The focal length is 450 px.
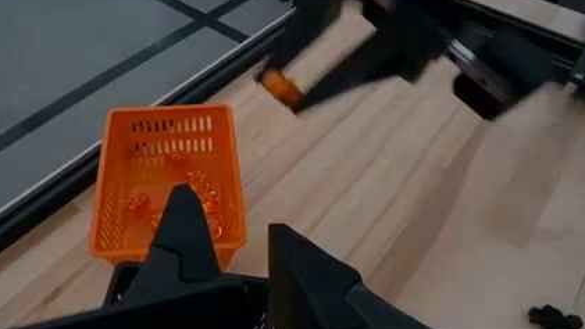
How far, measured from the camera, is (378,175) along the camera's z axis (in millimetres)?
459

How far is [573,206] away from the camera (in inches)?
18.04

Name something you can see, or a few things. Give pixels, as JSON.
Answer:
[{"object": "orange tray", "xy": [166, 179]}]

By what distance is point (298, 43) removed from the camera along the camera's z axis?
244 millimetres

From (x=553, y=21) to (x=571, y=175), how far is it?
0.977ft

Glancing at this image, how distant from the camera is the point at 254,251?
38.5 cm

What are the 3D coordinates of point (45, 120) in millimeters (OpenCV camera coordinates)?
(-937, -169, 1611)

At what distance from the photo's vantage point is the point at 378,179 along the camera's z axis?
1.493ft

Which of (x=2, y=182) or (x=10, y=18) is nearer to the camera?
(x=2, y=182)

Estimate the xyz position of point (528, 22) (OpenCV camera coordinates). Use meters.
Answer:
(0.313, -0.189, 0.636)

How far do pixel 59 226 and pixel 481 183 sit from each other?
40.4 centimetres

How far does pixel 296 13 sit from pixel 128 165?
25.1 centimetres

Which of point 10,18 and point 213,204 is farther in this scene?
point 10,18

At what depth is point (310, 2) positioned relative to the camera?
242 mm

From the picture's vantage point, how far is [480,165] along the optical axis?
18.98 inches

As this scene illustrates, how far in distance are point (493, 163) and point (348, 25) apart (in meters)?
0.28

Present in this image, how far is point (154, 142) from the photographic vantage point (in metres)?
0.43
